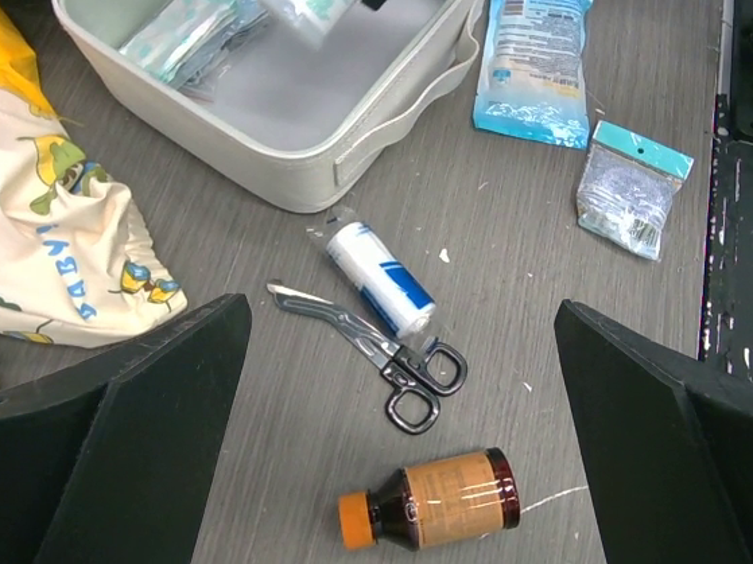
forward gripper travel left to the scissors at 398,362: 3.2 in
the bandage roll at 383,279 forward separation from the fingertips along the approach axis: 4.7 in
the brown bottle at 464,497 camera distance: 11.4 in
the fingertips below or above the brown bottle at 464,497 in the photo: above
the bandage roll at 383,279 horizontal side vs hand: left
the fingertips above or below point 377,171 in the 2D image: below
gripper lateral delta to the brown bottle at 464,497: right by 1.3 in
